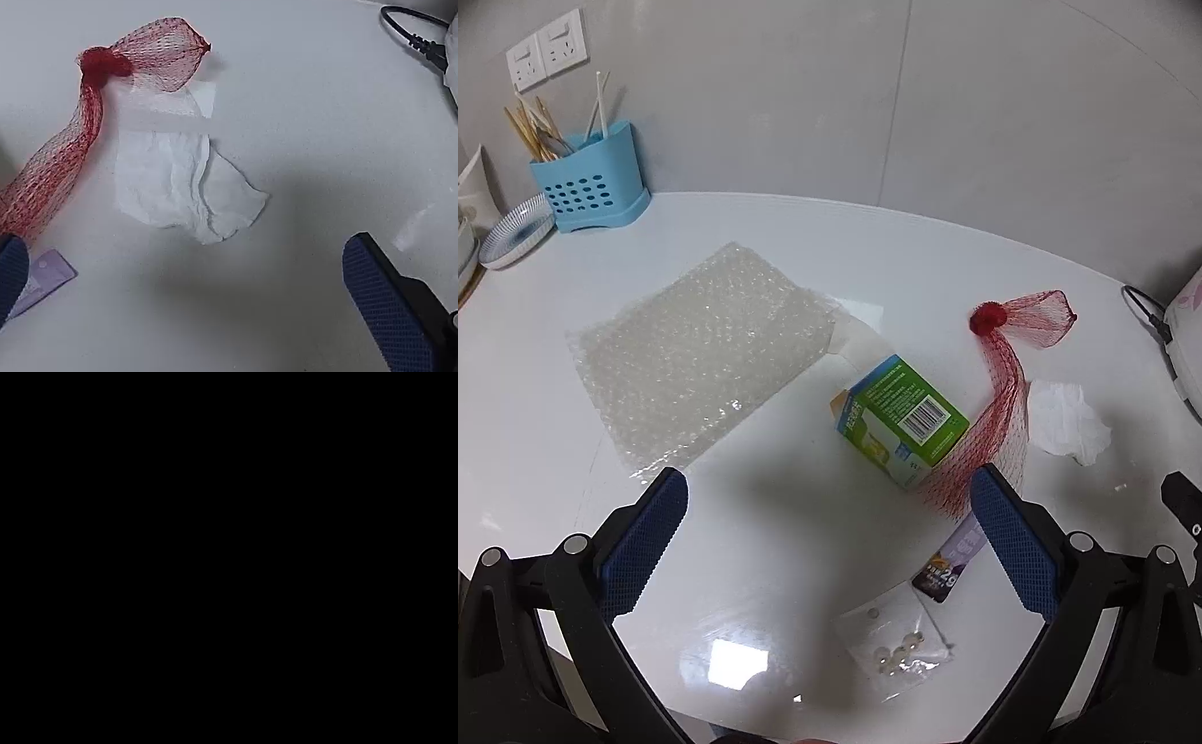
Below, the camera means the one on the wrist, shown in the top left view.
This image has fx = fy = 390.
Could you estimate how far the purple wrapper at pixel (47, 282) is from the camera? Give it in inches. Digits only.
9.2
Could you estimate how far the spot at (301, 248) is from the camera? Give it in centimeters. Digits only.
27.0
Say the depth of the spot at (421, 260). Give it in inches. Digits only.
10.8
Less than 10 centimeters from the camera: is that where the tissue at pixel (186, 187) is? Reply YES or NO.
NO
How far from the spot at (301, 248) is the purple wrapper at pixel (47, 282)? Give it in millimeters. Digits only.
174
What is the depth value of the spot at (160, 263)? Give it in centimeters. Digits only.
25.5
